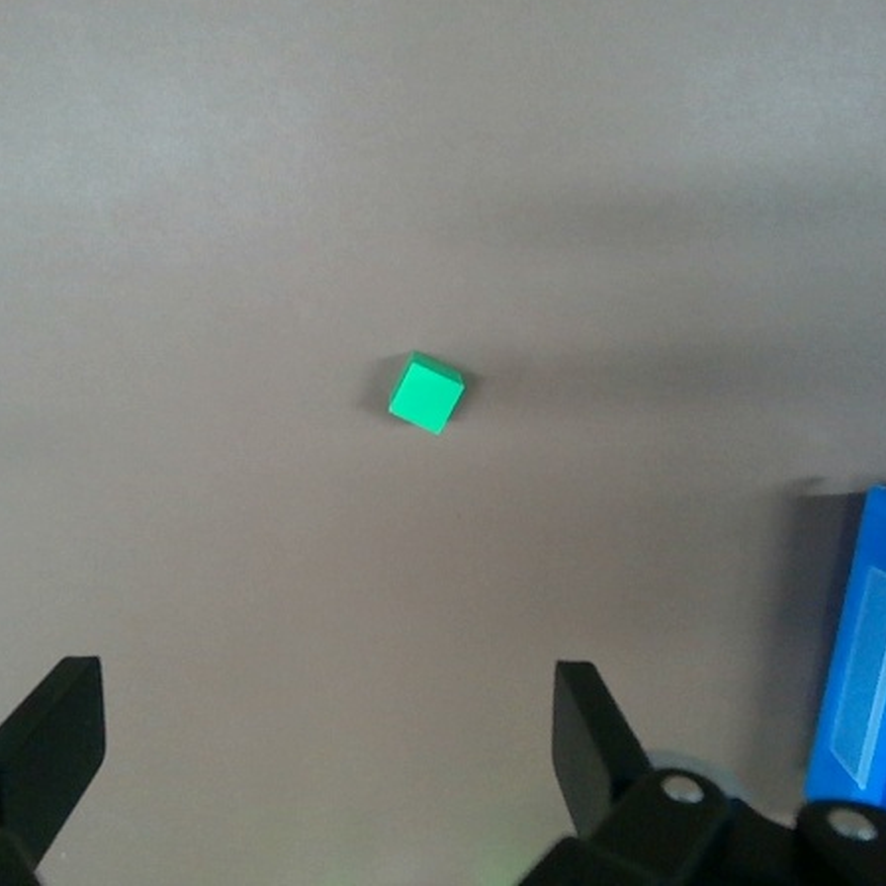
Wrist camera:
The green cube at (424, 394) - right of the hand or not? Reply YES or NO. YES.
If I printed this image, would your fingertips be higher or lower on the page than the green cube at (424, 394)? Lower.
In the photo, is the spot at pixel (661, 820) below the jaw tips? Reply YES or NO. YES.
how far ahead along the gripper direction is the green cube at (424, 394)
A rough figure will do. Roughly 12 in.
